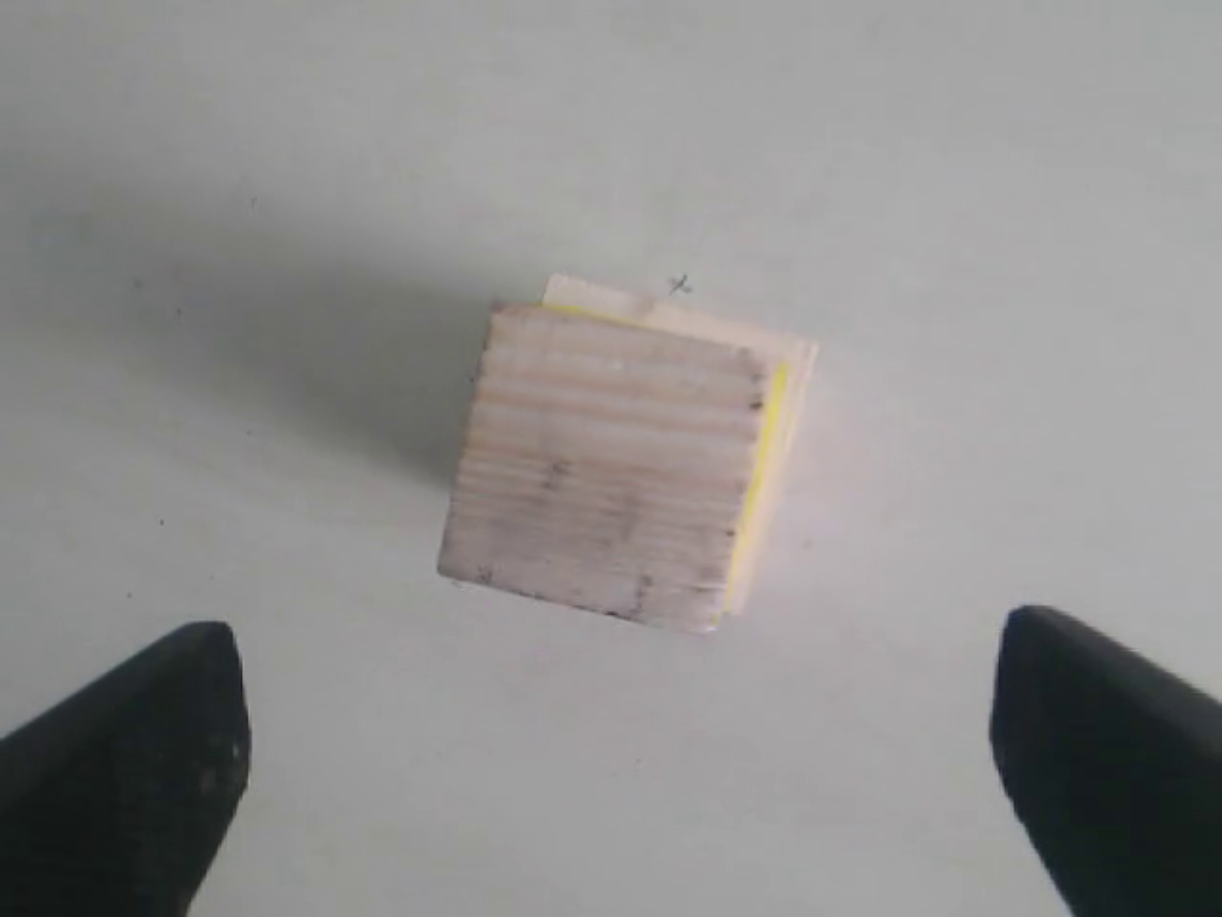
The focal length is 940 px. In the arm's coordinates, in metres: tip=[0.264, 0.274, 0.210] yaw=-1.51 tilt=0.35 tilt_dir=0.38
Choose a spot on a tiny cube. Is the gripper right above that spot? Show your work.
Tiny cube: pixel (634, 421)
Going straight down, the gripper lands at: (640, 613)
Error right in the picture ≈ -0.001 m
Error up in the picture ≈ 0.033 m
Picture right, in the arm's axes = (cos(yaw), sin(yaw)) = (cos(-1.51), sin(-1.51)) = (0.061, -0.998)
Picture up, in the arm's axes = (-sin(yaw), cos(yaw)) = (0.998, 0.061)
Move = error right × picture right + error up × picture up = -0.001 × (0.061, -0.998) + 0.033 × (0.998, 0.061) = (0.033, 0.003) m
Goal = tip + move = (0.264, 0.274) + (0.033, 0.003) = (0.297, 0.277) m
Length of the move = √(0.033² + 0.003²) = 0.033 m
Lined up (within 0.02 m)? 0.033 ≥ 0.02, so no
